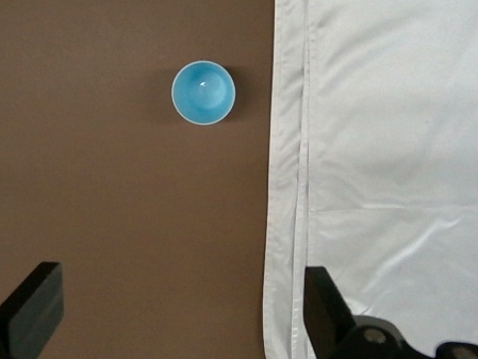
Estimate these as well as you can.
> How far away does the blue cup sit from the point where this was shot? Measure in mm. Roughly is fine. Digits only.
575
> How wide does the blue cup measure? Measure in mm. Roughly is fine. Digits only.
84
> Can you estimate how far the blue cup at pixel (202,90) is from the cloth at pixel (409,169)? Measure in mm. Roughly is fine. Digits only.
309
